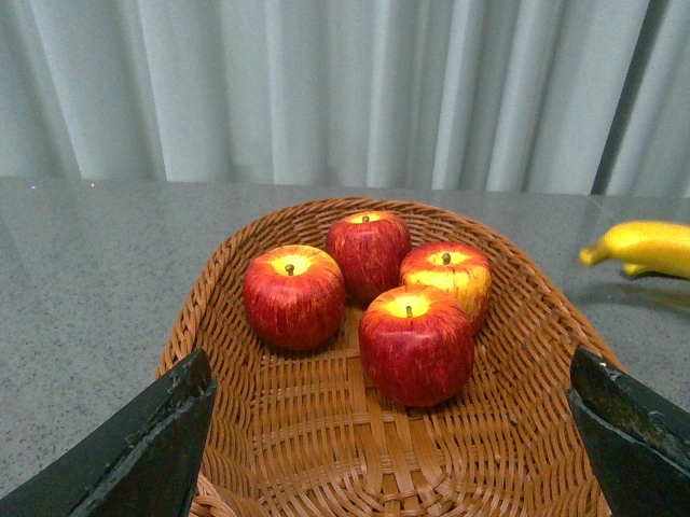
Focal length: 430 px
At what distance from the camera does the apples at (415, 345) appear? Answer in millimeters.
239 mm

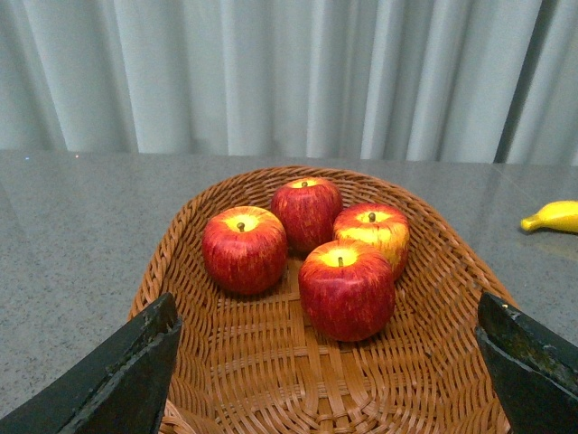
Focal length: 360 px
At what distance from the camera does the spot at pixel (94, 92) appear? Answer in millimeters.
620 mm

